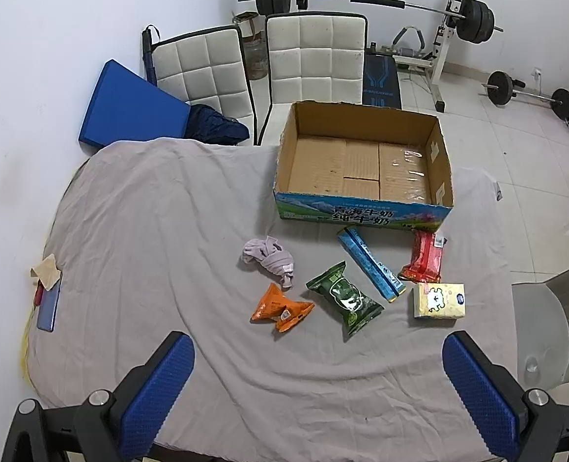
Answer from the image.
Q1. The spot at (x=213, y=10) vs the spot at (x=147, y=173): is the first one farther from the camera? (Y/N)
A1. Y.

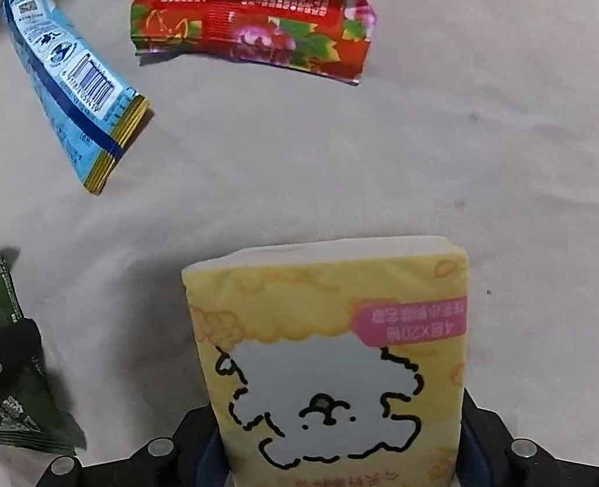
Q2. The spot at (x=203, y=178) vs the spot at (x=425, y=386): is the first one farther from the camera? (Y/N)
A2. Y.

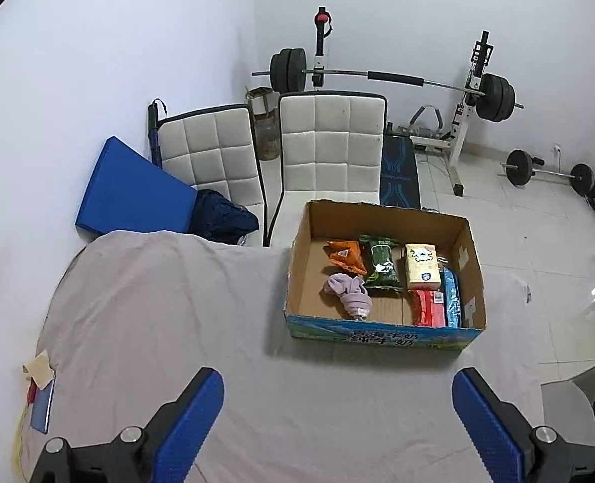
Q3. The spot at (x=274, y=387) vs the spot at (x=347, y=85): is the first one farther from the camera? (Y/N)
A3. N.

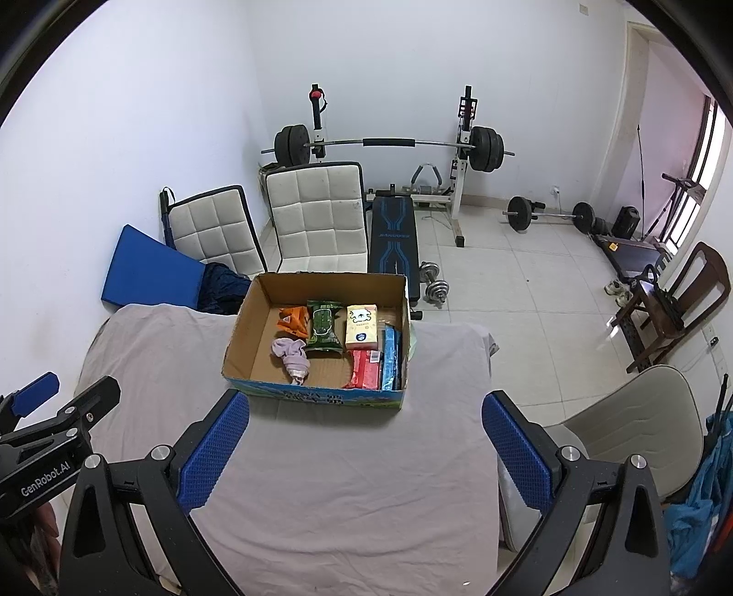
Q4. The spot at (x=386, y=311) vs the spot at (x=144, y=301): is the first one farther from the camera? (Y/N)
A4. N.

